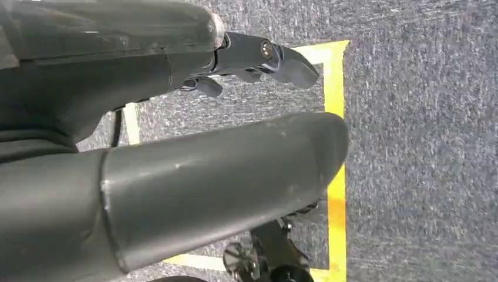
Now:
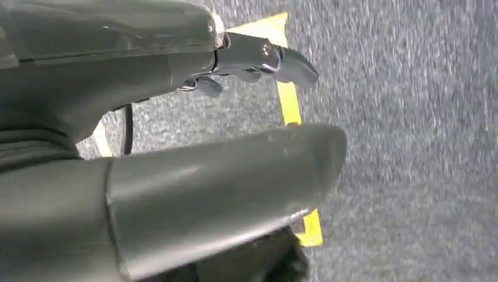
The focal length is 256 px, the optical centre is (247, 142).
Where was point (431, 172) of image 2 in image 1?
[485, 235]
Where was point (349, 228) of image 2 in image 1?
[377, 275]
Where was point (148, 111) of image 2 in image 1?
[187, 119]
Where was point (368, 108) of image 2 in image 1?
[421, 153]
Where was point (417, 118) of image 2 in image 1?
[477, 172]
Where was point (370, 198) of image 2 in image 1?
[407, 248]
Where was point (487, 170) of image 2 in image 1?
out of view
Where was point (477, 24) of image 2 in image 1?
out of view
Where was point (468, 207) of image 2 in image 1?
out of view
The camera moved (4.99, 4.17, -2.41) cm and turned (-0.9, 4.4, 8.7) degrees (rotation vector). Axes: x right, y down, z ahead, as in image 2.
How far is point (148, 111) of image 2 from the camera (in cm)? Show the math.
Match in image 1: (187, 119)
Lens distortion: small
With the camera's turn undone = (187, 119) rotated by (0.9, -4.4, -8.7) degrees = (163, 125)
Parallax in x = 163 - 148 = 15 px
Pixels from centre = 163 - 247 = -84 px
Depth = (focal length * move right - pixels from centre * move ahead) / parallax = (256 * 4.99 - (-84) * (-2.41)) / 15 = (1277.44 - 202.44) / 15 = 1075 / 15 = 71.7 cm
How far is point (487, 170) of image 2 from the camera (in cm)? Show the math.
Match in image 1: out of view, so can't triangulate
Depth by eye ≈ 61.4 cm
